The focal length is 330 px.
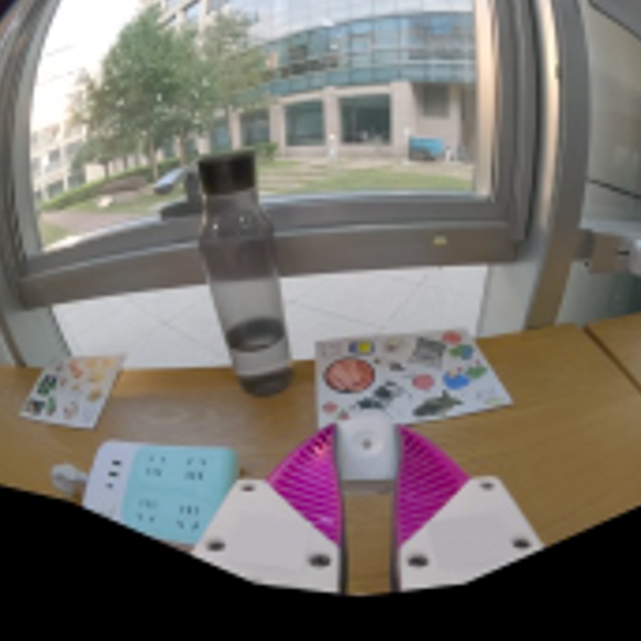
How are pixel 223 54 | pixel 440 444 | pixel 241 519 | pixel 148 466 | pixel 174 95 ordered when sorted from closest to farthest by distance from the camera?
pixel 241 519, pixel 148 466, pixel 440 444, pixel 223 54, pixel 174 95

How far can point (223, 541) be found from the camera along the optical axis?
7.2 centimetres

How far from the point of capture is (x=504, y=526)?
0.219 ft

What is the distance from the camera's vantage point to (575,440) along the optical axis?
9.56 inches

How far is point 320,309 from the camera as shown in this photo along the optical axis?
2.432m

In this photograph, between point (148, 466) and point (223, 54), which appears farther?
point (223, 54)

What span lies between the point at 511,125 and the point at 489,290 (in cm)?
29.5

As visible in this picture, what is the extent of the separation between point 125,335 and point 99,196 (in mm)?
2227

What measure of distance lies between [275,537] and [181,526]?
187mm

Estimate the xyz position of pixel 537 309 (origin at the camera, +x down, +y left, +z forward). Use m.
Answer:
(-0.012, -0.311, 0.398)

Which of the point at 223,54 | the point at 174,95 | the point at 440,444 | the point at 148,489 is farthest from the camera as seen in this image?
the point at 174,95

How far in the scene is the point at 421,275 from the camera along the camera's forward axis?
8.652ft

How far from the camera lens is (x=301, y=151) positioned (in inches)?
15.32

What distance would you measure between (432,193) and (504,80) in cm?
19.4

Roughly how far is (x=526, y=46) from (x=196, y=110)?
44.9cm

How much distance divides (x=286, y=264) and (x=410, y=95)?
0.919ft

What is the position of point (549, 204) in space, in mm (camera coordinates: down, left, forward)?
(-144, -284, 319)

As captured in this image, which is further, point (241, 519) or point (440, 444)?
point (440, 444)

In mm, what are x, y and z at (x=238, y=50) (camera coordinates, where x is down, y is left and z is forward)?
(-345, 123, 306)

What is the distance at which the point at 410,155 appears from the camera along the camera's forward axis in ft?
1.280

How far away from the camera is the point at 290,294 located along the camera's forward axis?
106.23 inches

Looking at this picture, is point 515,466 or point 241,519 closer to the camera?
point 241,519

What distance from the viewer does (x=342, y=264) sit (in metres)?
0.415
